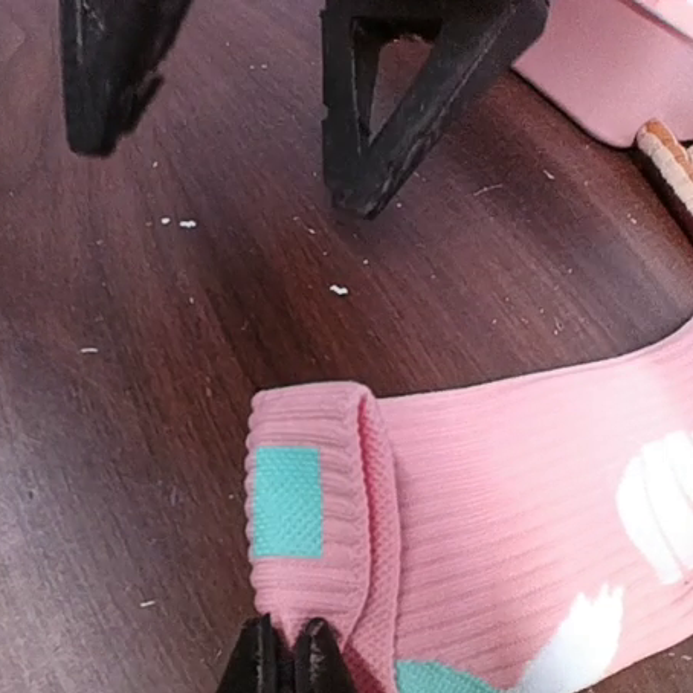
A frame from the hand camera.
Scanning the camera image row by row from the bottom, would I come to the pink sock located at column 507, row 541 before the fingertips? No.
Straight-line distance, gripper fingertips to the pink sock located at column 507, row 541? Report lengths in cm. The gap is 5.8 centimetres.
